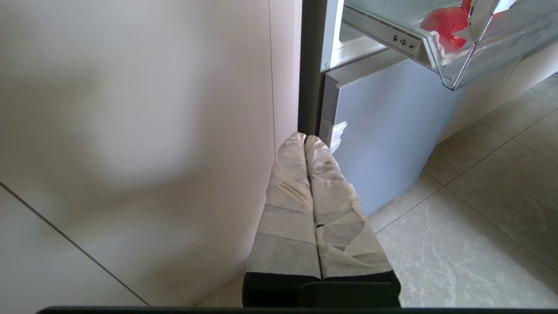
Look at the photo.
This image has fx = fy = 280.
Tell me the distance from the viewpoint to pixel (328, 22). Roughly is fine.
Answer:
50 centimetres
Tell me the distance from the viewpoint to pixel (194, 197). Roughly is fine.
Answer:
61 centimetres
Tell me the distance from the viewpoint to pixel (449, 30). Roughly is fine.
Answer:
44 centimetres
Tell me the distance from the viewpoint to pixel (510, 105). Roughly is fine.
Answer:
166 centimetres
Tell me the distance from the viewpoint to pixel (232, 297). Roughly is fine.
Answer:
101 centimetres
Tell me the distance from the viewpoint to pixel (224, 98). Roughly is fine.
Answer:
50 centimetres
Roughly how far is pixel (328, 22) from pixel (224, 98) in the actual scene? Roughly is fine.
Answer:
23 centimetres
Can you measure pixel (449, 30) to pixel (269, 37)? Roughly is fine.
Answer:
29 centimetres
